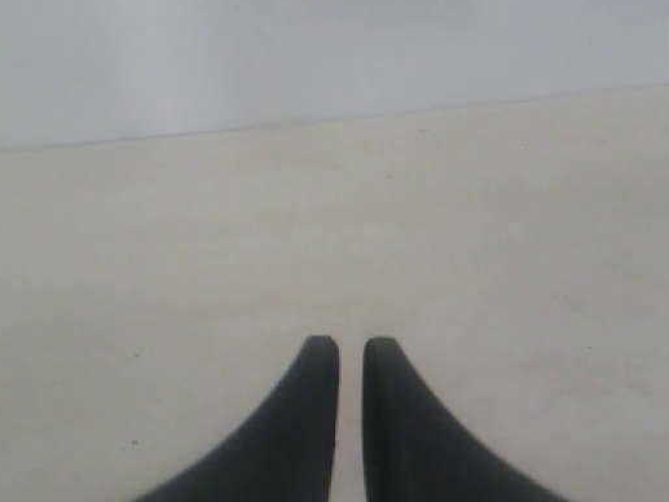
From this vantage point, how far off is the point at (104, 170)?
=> It's about 66.5 cm away.
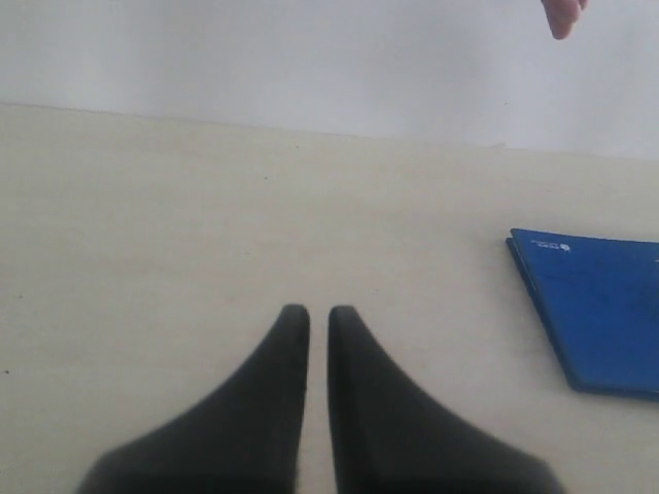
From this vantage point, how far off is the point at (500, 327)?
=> It's about 40.9 cm away.
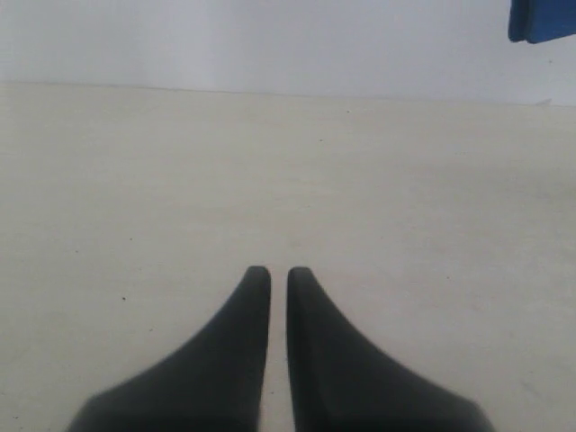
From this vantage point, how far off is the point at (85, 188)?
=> It's about 47.1 cm away.
